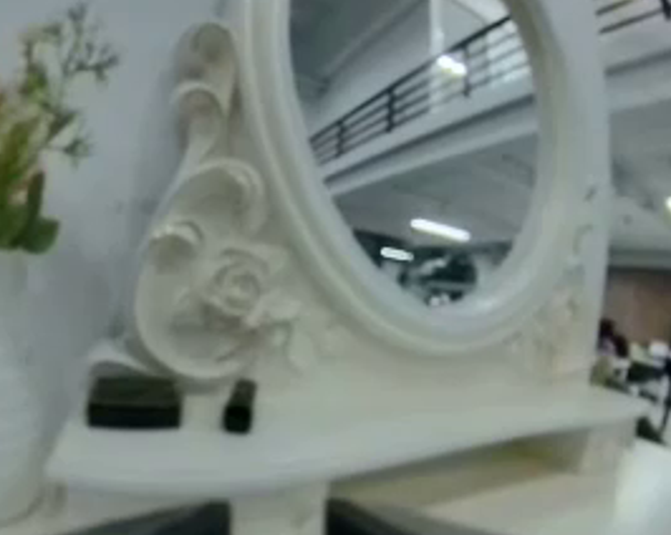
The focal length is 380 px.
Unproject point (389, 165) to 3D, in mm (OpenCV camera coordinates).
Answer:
(574, -1068, 4006)

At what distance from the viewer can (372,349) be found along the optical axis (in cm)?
38.1

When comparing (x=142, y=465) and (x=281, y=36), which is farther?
(x=281, y=36)

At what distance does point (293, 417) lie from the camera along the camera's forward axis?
28.9cm

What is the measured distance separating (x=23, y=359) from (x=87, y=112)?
21.8 centimetres

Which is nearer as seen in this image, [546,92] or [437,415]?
[437,415]

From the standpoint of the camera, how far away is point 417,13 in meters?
3.993

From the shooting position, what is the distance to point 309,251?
0.336 meters

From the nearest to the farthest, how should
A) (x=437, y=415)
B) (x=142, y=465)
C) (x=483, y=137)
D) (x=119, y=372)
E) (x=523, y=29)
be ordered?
(x=142, y=465) < (x=119, y=372) < (x=437, y=415) < (x=523, y=29) < (x=483, y=137)

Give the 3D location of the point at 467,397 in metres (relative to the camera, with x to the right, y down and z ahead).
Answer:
(0.166, 0.155, 0.446)

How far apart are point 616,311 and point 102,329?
5511 mm

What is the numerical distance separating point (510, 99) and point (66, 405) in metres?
3.411

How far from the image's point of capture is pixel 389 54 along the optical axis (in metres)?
4.289

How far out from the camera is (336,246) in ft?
1.131

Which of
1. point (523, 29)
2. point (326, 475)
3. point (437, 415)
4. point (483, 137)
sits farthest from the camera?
point (483, 137)

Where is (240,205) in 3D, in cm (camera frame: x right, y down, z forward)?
(-7.8, -5.3, 31.3)

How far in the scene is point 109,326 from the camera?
0.298 meters

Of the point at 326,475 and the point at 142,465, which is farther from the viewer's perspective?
the point at 326,475

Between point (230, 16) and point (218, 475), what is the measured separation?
36.6 cm

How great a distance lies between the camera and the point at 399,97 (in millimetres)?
4168

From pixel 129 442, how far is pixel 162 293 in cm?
12.5

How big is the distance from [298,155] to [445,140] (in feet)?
11.313

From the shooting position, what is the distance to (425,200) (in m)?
4.253
